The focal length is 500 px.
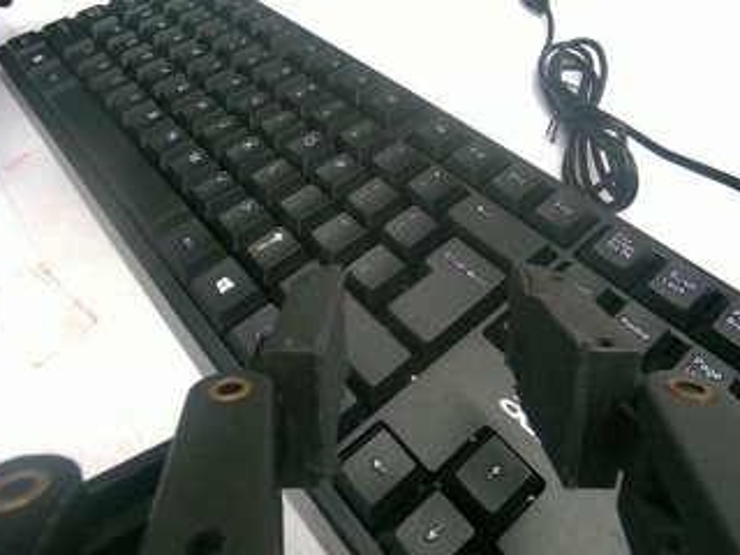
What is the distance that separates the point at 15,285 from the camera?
185mm

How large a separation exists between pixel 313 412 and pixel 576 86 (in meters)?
0.230

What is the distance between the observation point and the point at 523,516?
11.3 cm

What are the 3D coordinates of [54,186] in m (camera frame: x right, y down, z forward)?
(-0.135, -0.039, 0.218)

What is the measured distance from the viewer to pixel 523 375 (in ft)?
0.297

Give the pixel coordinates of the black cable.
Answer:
[588,128]

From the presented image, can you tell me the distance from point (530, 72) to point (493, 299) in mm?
161

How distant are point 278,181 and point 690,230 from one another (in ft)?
0.502

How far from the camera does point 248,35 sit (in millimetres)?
255

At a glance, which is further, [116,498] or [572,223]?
[572,223]

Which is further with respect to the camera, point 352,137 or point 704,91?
point 704,91

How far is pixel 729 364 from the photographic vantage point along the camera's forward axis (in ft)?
0.430

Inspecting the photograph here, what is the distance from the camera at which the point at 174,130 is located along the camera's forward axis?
20.3 centimetres

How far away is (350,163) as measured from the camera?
0.182 meters

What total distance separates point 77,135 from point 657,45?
29.0 cm

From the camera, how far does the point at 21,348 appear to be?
6.62 inches

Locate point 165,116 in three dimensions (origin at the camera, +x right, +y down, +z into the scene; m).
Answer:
(-0.085, -0.067, 0.211)
